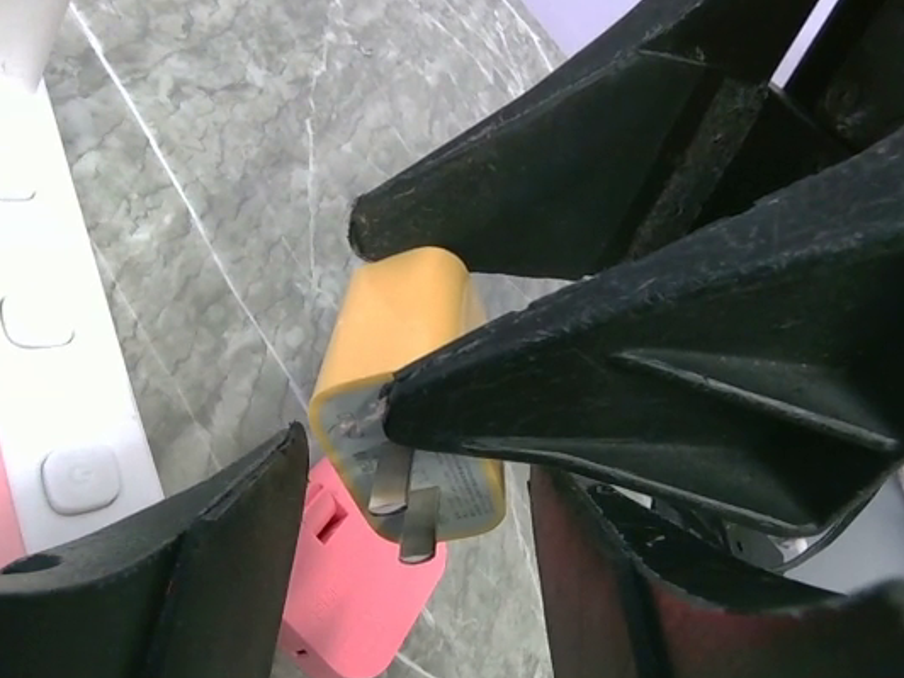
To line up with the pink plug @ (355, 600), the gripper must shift left.
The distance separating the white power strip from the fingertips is 3.8 inches.
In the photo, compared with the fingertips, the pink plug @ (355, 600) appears lower.
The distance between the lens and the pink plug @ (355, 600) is 8.0 inches.
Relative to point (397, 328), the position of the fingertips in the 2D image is lower.
